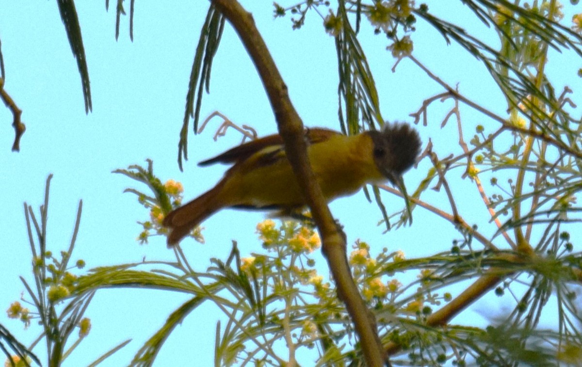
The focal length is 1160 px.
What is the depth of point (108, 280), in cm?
55.3
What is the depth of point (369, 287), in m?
0.539
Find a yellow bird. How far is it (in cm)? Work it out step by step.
Position in the image: (280, 181)
Edge pixels: (165, 218), (419, 139)
Size in the image = sqrt((419 - 165)^2 + (218 - 139)^2) = 266 px
Real size ≈ 16.0 cm
Depth = focal length * real size / size in the image = 1160 * 16.0 / 266 = 69.8 cm
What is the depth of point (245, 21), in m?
0.473
